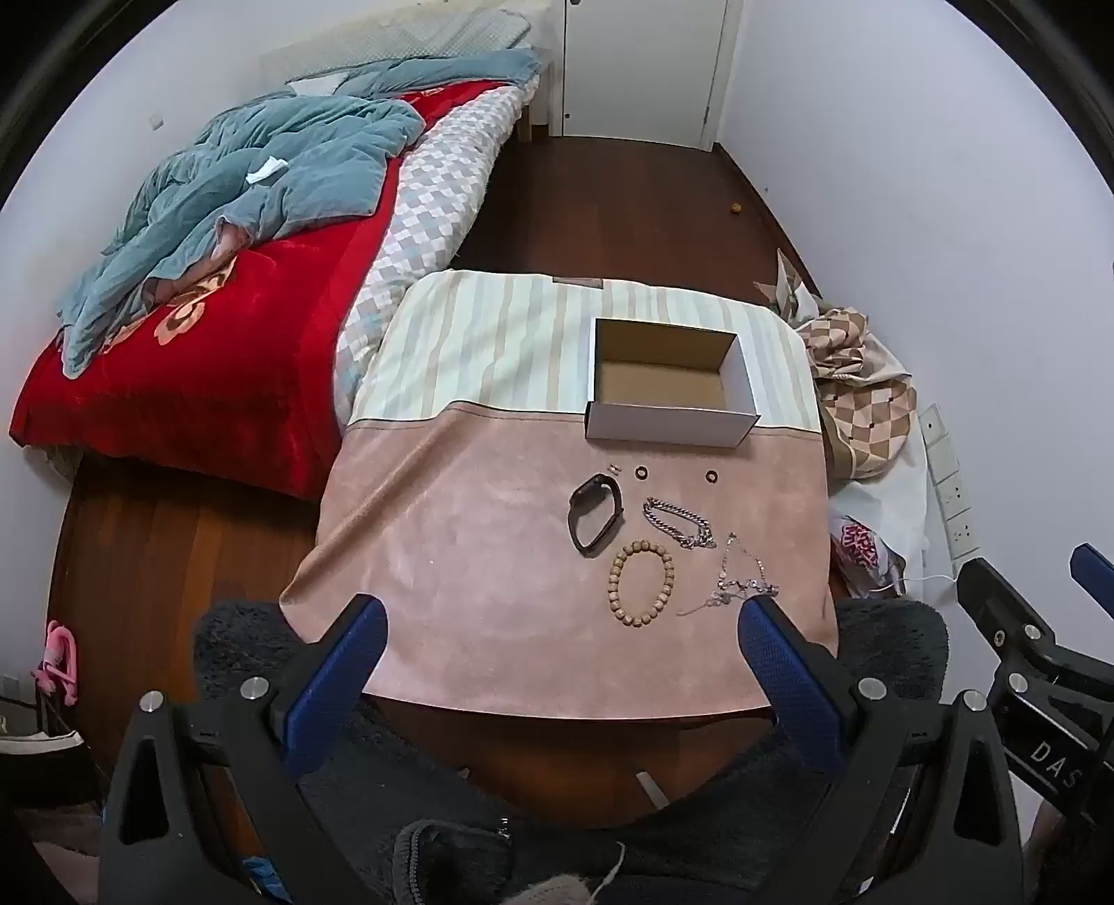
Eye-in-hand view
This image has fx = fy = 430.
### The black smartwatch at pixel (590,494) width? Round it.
That'd be about 0.05 meters.

